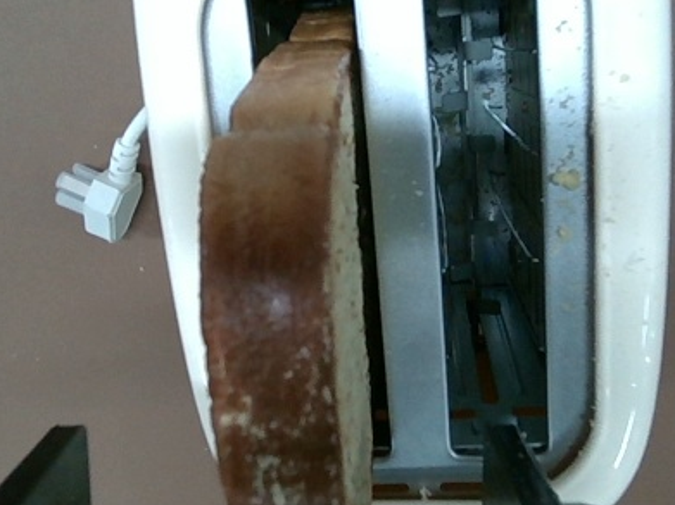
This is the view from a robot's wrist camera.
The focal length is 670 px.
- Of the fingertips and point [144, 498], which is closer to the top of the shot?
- The fingertips.
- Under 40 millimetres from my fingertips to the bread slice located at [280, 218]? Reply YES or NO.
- NO.
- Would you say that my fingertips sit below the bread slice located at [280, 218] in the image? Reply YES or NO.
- YES.
